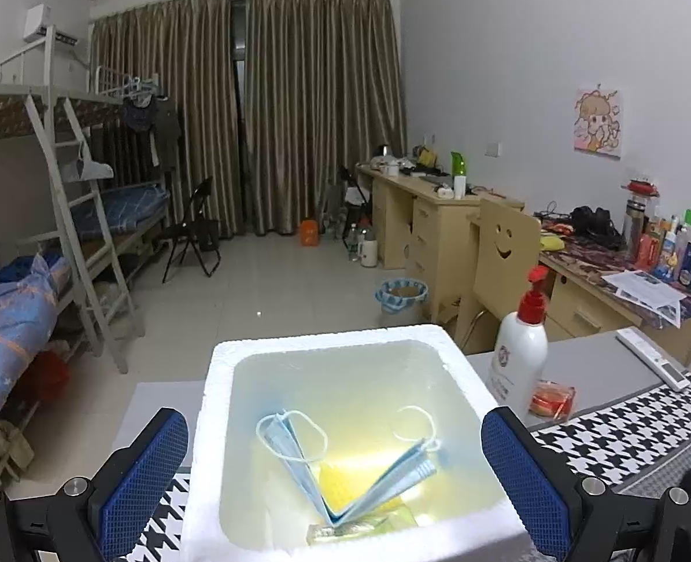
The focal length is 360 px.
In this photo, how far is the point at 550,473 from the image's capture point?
0.221ft

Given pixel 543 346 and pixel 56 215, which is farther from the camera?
pixel 56 215

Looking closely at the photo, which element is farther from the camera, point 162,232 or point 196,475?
point 162,232

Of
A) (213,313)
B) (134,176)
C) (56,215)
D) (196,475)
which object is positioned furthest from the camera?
(134,176)

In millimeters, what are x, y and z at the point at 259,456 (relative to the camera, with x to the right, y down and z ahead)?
(-63, 129, 235)

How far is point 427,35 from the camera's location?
8.639 feet

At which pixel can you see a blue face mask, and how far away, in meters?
(383, 488), 0.202 meters

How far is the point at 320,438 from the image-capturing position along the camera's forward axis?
27.4cm

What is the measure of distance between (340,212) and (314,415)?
3.21 meters

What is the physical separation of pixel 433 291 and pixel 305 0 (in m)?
3.20

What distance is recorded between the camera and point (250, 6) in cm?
272.7

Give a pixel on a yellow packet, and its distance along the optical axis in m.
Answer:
[348, 526], 0.206 m

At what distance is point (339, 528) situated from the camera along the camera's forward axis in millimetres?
203

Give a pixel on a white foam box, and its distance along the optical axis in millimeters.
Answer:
(210, 482), 138 millimeters

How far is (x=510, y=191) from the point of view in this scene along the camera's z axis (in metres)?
1.96

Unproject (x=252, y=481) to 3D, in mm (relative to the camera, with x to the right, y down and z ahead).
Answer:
(-61, 131, 203)

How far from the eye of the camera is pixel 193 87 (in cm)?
296.8

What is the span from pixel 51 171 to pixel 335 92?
9.395ft

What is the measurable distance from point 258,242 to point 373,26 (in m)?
2.62

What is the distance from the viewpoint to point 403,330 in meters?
0.27
